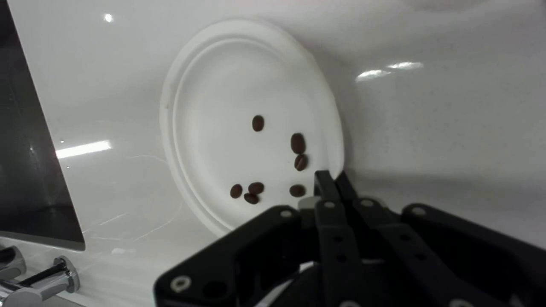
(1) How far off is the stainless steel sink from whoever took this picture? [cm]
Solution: 44.2
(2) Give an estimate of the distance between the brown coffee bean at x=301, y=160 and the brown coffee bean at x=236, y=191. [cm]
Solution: 6.1
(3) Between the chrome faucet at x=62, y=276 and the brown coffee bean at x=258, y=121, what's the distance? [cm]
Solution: 38.9
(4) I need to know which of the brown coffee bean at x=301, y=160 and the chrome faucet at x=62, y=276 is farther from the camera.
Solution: chrome faucet
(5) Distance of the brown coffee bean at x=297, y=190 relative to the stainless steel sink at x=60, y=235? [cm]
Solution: 41.1
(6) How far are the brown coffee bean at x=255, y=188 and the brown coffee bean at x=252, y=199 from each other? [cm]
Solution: 0.8
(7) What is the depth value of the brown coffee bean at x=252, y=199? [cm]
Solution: 21.6
